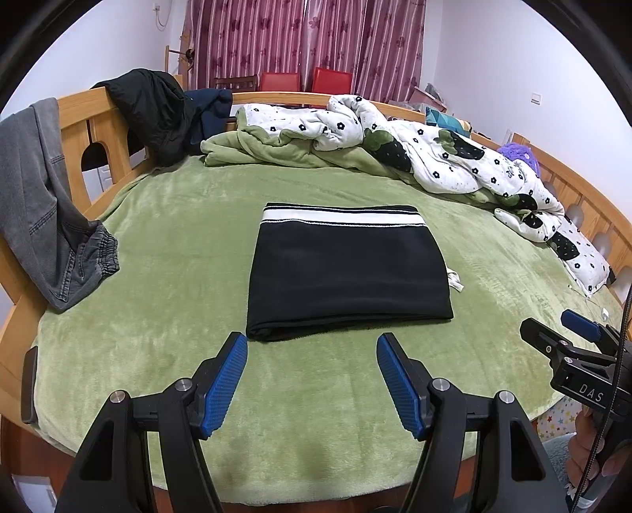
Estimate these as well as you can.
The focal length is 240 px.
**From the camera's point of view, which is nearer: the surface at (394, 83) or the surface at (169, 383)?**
The surface at (169, 383)

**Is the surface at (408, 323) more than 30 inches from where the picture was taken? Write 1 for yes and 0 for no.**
0

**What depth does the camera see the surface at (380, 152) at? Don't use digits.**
Thirty inches

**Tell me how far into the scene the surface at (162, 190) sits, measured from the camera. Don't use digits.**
Twenty-four inches

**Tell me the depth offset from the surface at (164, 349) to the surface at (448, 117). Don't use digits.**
Twenty-four inches

